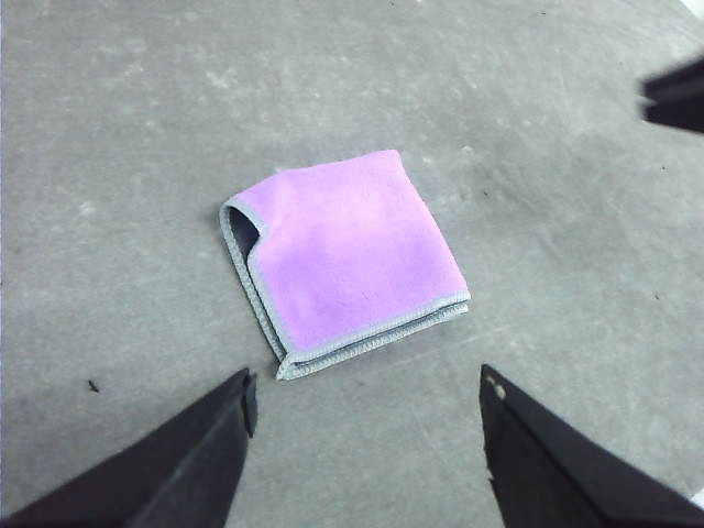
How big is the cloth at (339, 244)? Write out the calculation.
Physical size ≈ 12.4 cm
Endpoints: (310, 168), (378, 346)
Size in pixels = sqrt((378 - 310)^2 + (346 - 168)^2) = 191 px
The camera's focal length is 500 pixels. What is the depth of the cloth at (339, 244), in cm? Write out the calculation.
Distance from the camera = focal length * physical size / size in pixels = 500 * 12.4 / 191 = 32.5 cm
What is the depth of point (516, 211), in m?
0.42
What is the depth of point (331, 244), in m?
0.33
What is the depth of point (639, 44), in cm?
68.8
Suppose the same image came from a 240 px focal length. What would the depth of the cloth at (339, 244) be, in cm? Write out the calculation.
Distance from the camera = focal length * physical size / size in pixels = 240 * 12.4 / 191 = 15.6 cm
